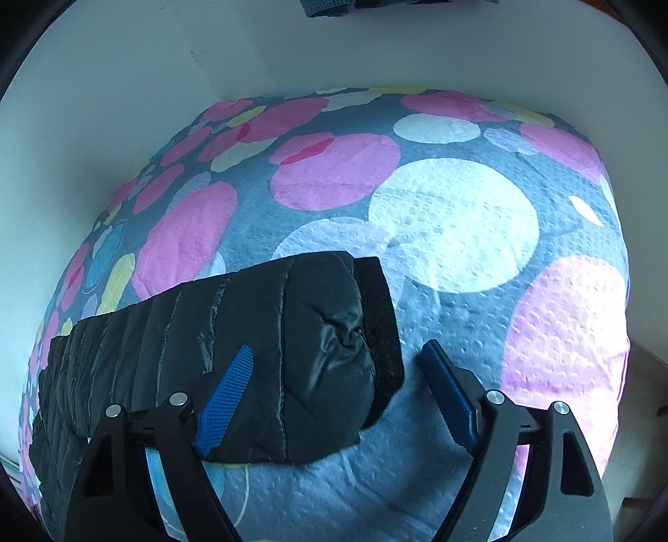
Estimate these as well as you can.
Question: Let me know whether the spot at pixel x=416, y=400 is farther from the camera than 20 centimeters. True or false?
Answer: False

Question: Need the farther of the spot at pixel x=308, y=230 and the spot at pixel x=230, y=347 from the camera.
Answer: The spot at pixel x=308, y=230

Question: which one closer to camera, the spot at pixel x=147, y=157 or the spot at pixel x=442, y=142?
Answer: The spot at pixel x=442, y=142

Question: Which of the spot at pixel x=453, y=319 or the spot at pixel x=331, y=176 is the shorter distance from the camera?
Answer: The spot at pixel x=453, y=319

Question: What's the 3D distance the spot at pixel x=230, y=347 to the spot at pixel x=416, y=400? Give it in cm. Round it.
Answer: 9 centimeters

